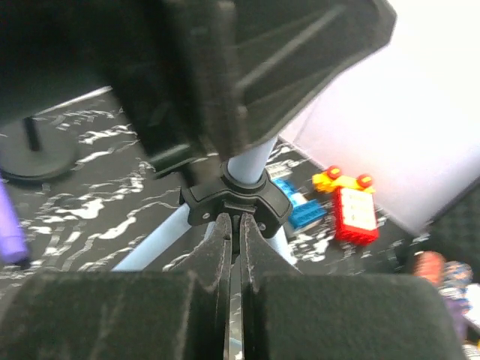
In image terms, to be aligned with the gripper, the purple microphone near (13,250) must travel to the right.
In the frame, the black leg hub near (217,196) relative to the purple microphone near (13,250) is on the right.
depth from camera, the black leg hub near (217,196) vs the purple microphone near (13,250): closer
